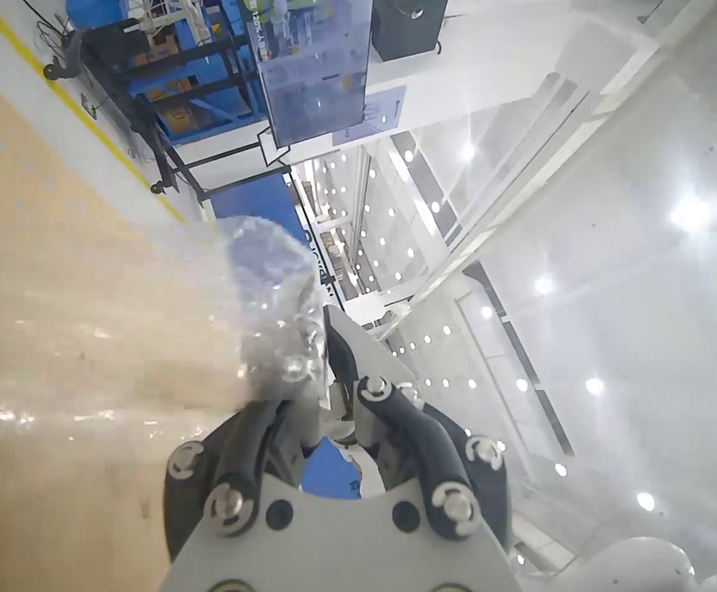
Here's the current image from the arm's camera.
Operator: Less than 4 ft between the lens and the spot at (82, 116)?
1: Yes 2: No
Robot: 2: No
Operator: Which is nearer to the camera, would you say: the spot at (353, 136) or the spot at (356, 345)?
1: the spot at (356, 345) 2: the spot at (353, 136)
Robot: 1: the spot at (356, 345)
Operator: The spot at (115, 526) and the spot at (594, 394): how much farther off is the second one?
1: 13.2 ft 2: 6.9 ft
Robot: 1: 13.2 ft
